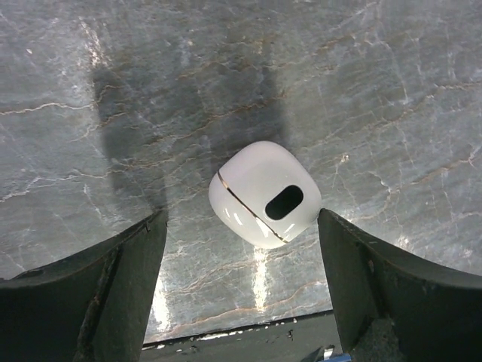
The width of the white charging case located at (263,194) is 5 cm.
